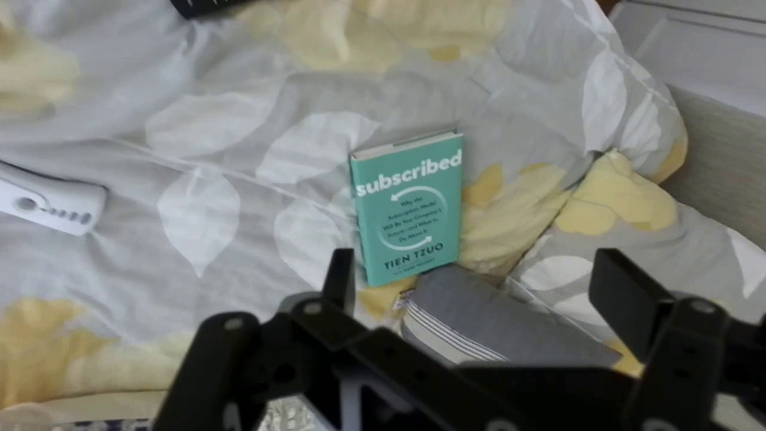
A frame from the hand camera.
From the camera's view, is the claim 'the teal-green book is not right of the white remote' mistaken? yes
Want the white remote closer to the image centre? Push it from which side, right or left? left
